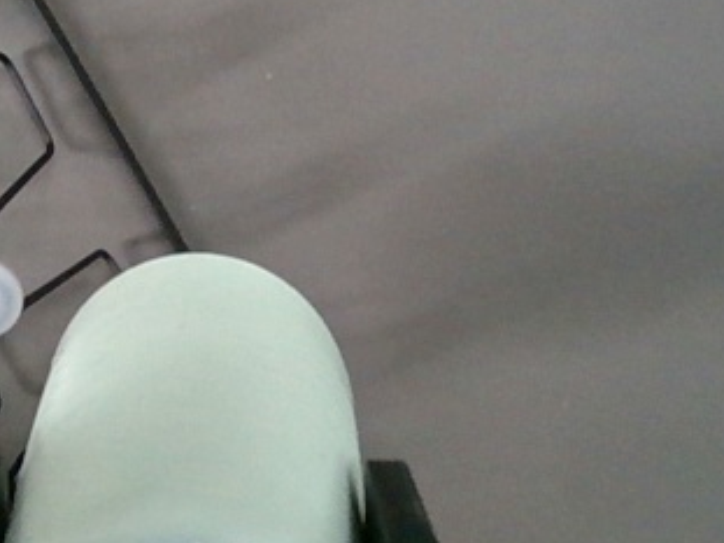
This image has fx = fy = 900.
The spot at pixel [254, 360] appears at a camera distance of 16.0 centimetres.
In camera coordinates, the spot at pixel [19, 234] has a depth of 35.8 centimetres.
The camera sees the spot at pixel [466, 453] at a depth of 40.8 centimetres.
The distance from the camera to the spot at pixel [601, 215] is 37.6 centimetres.
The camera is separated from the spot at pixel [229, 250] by 36.9 centimetres.
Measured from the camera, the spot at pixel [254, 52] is 34.2 centimetres away.
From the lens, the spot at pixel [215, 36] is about 33.9 centimetres away.
